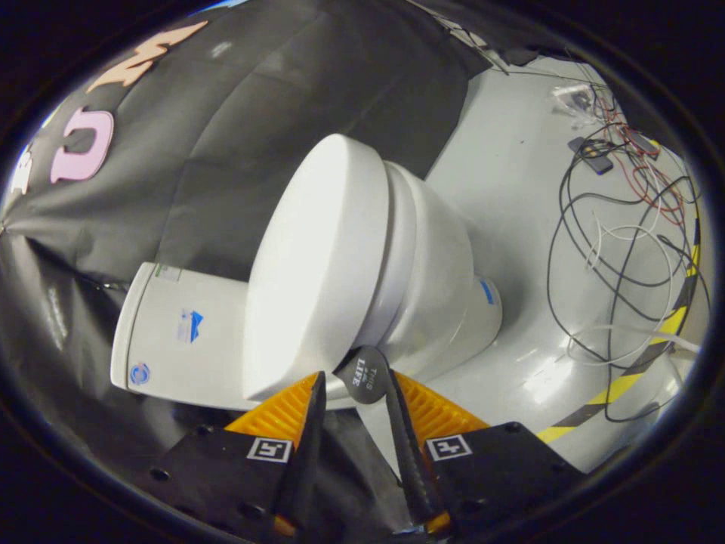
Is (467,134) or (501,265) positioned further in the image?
(467,134)

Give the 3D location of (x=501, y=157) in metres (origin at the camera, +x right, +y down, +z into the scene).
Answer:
(0.398, -0.381, 0.557)

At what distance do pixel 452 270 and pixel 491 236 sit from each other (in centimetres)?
40.1

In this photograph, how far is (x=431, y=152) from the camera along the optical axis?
2.379 feet

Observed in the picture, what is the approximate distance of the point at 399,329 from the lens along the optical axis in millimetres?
182

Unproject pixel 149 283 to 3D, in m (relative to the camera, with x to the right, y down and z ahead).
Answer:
(-0.483, 0.023, 0.407)

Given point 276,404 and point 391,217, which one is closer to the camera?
point 276,404

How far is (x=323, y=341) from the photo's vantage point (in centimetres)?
15.5

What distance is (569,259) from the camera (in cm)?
34.3

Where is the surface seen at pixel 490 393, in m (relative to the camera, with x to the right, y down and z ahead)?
(0.244, 0.260, 0.370)

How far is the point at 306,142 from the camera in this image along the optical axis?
1.902ft

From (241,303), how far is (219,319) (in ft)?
0.24

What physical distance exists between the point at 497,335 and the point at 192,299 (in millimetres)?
647

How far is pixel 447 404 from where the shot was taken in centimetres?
9.4

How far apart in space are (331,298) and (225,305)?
1.504 ft

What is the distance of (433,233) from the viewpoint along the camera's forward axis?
0.19m

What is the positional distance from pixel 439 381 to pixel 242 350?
0.43 m

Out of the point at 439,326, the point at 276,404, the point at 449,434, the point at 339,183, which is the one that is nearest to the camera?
the point at 449,434

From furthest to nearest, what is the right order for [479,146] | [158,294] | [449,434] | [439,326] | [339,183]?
[479,146] > [158,294] > [439,326] > [339,183] > [449,434]

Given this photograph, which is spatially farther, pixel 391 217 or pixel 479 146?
pixel 479 146

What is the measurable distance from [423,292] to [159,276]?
1.900ft

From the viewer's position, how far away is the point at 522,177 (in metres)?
0.48

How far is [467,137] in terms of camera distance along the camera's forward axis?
2.325 feet
